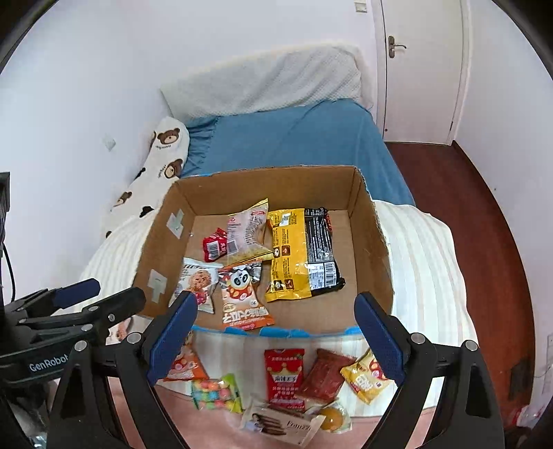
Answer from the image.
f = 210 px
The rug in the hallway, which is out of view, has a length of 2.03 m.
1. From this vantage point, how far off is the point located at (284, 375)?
27.9 centimeters
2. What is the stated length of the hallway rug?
2.03 m
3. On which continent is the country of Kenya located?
Kenya is located on the continent of Africa.
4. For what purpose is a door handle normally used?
Opening and closing a door
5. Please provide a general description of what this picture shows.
The picture shows a black robotic gripper in front of an open cardboard box and assorted colourful packets on a bed, with a white door in the background.
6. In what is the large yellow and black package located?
The large yellow and black package is in the open cardboard box.
